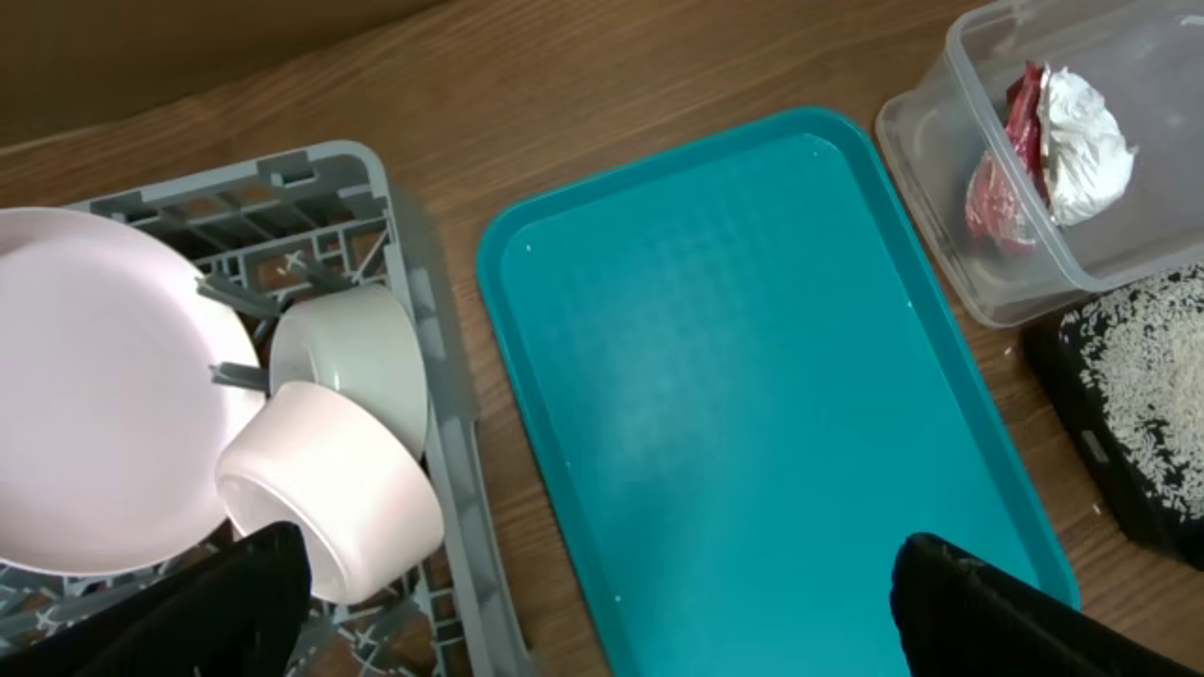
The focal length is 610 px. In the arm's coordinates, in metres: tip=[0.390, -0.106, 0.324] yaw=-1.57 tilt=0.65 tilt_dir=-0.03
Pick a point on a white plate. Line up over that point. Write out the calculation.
White plate: pixel (95, 377)
Spot straight below the gripper: (590, 480)
Gap right in the image ≈ -0.266 m
Gap up in the image ≈ 0.053 m
Image right, in the arm's axes = (cos(yaw), sin(yaw)) = (cos(-1.57), sin(-1.57)) = (0.001, -1.000)
Image up, in the arm's axes = (-sin(yaw), cos(yaw)) = (1.000, 0.001)
Move = gap right × image right + gap up × image up = -0.266 × (0.001, -1.000) + 0.053 × (1.000, 0.001) = (0.053, 0.266) m
Goal = tip + move = (0.390, -0.106) + (0.053, 0.266) = (0.443, 0.160) m
Distance to move = √(0.053² + 0.266²) = 0.271 m
Lined up already (within 0.02 m)? 0.271 ≥ 0.02, so no
